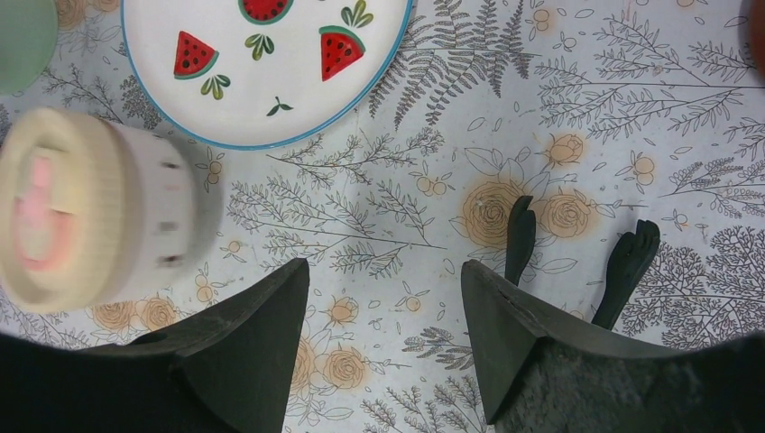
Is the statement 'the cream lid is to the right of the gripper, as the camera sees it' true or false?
false
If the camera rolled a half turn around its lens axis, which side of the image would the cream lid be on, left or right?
right
